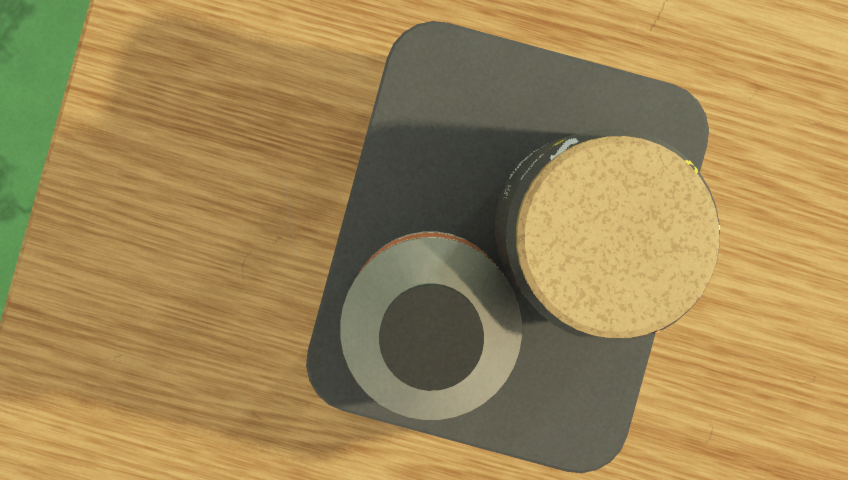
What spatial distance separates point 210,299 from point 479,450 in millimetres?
133

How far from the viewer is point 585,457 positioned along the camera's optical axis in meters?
0.79

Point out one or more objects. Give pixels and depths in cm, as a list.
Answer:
- jar (608,233): 65.5 cm

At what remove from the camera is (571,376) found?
2.595 feet

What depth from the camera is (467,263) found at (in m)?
0.70

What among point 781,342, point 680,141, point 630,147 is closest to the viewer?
point 630,147

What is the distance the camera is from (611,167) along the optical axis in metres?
0.65

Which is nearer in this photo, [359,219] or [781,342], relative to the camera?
[359,219]

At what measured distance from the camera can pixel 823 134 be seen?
1.01 metres

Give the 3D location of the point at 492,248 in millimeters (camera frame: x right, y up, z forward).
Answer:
(23, -3, 790)

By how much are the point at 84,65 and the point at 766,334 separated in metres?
0.32

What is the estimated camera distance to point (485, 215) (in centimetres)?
78.9

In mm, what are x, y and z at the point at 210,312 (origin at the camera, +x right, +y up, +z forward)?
(-92, -31, 1010)

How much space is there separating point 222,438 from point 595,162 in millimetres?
396

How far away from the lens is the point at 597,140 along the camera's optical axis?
2.151 feet

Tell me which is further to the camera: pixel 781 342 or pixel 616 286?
pixel 781 342

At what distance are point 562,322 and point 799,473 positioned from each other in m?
0.37

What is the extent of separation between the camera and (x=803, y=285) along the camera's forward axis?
39.74 inches
